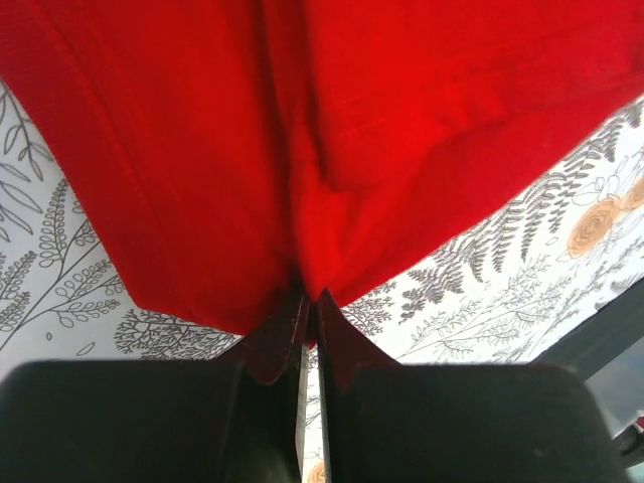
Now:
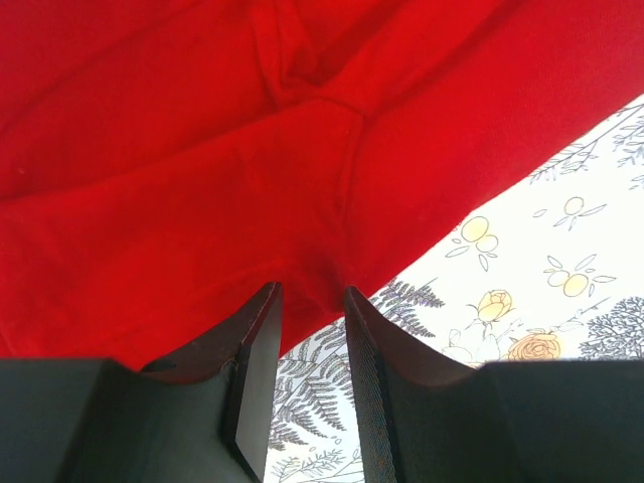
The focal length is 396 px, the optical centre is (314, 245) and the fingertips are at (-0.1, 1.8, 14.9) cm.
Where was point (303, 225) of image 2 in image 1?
out of view
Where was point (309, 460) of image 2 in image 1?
[452, 314]
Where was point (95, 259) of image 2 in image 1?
out of view
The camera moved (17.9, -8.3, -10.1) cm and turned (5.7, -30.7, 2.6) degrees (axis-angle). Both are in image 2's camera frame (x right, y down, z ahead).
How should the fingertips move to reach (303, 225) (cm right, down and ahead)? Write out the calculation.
In image 1: out of view, so can't triangulate
Estimated depth ≈ 16.5 cm
Right of the camera = (x − centre x) × depth / focal length = (303 − 314) × 16.5 / 396 = -0.5 cm
Down from the camera = (y − centre y) × depth / focal length = (225 − 245) × 16.5 / 396 = -0.8 cm
Offset = (right, down, depth) − fingertips = (-0.5, -0.8, 16.5) − (-0.1, 1.8, 14.9) = (-0.4, -2.6, 1.6) cm
Between the fingers? no
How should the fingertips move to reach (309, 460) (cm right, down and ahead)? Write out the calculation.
In image 1: (452, 314)
Lens distortion: small
Without the rotation = (452, 314) rotated by (-5.7, 30.7, -2.6) degrees = (803, 384)
Parallax in x = 803 − 309 = 494 px
Pixels from centre = 803 − 314 = 489 px
Depth = (focal length × move right − pixels from centre × move ahead) / parallax = (396 × 17.9 − 489 × (-10.1)) / 494 = (7088.4 − (-4938.9)) / 494 = 12027.3 / 494 = 24.3 cm
Right of the camera = (x − centre x) × depth / focal length = (309 − 314) × 24.3 / 396 = -0.3 cm
Down from the camera = (y − centre y) × depth / focal length = (460 − 245) × 24.3 / 396 = 13.2 cm
Offset = (right, down, depth) − fingertips = (-0.3, 13.2, 24.3) − (-0.1, 1.8, 14.9) = (-0.2, 11.4, 9.4) cm
Between the fingers? no
